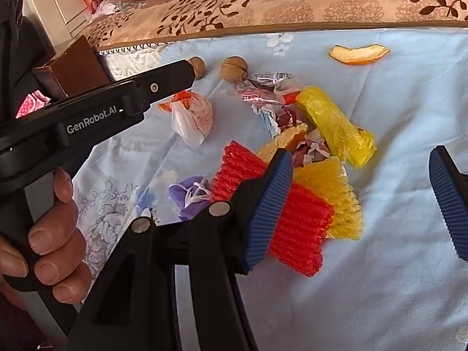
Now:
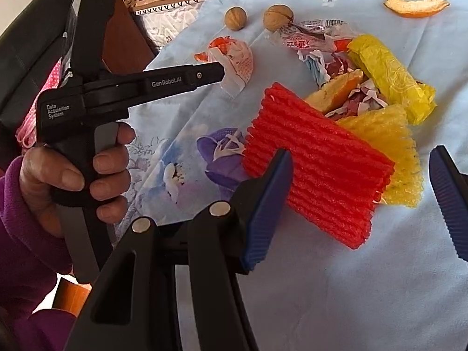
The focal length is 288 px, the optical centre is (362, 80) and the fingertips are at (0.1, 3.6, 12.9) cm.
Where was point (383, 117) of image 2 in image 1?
[323, 168]
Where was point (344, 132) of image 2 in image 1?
[293, 180]
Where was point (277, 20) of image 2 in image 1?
[233, 72]
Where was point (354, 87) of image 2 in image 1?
[301, 139]
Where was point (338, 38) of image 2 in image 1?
[287, 92]
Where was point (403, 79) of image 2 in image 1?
[344, 129]
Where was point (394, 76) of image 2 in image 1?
[336, 126]
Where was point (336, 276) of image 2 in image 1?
[297, 300]
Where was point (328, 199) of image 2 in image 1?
[283, 235]
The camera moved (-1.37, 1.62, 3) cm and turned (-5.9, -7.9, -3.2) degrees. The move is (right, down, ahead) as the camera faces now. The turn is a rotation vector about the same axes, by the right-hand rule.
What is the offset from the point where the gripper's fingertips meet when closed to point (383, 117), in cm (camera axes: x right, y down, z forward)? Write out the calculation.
In image 1: (323, 168)
Lens distortion: too large to triangulate
Depth ≈ 14.4 cm
Right of the camera = (x - centre x) × depth / focal length = (383 - 362) × 14.4 / 288 = 1.1 cm
Down from the camera = (y - centre y) × depth / focal length = (117 - 80) × 14.4 / 288 = 1.9 cm
From the fingertips = (right, down, depth) - fingertips = (1.1, 1.9, 14.4) - (0.1, 3.6, 12.9) = (1.0, -1.7, 1.5) cm
Between the fingers? no
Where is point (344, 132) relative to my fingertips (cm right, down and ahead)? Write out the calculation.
In image 1: (293, 180)
Lens distortion: too large to triangulate
Depth ≈ 13.9 cm
Right of the camera = (x - centre x) × depth / focal length = (344 - 362) × 13.9 / 288 = -0.9 cm
Down from the camera = (y - centre y) × depth / focal length = (132 - 80) × 13.9 / 288 = 2.5 cm
From the fingertips = (right, down, depth) - fingertips = (-0.9, 2.5, 13.9) - (0.1, 3.6, 12.9) = (-1.0, -1.1, 1.0) cm
Between the fingers? maybe
